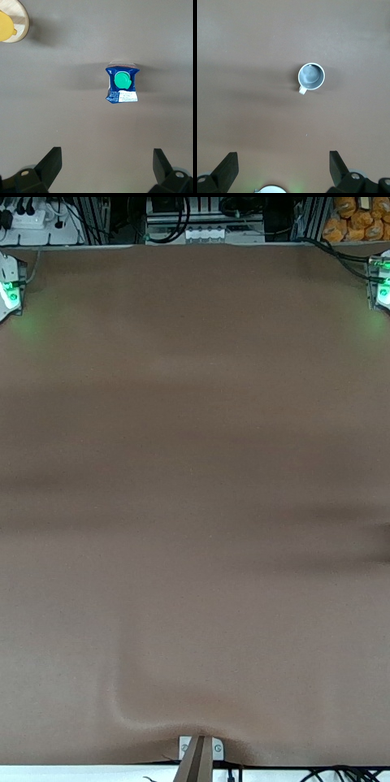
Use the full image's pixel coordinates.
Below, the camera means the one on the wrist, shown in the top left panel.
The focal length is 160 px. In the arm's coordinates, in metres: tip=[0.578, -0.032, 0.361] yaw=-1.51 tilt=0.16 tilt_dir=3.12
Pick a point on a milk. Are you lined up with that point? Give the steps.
Milk: pixel (122, 82)
Going straight down, the gripper lands at: (115, 90)
Offset right in the picture ≈ 0.020 m
Offset up in the picture ≈ 0.055 m
Picture right, in the arm's axes = (cos(yaw), sin(yaw)) = (cos(-1.51), sin(-1.51)) = (0.061, -0.998)
Picture up, in the arm's axes = (-sin(yaw), cos(yaw)) = (0.998, 0.061)
Move = offset right × picture right + offset up × picture up = 0.020 × (0.061, -0.998) + 0.055 × (0.998, 0.061) = (0.056, -0.017) m
Goal = tip + move = (0.578, -0.032) + (0.056, -0.017) = (0.634, -0.049) m
Length of the move = √(0.056² + (-0.017)²) = 0.059 m
Lined up (within 0.02 m)? 0.059 ≥ 0.02, so no
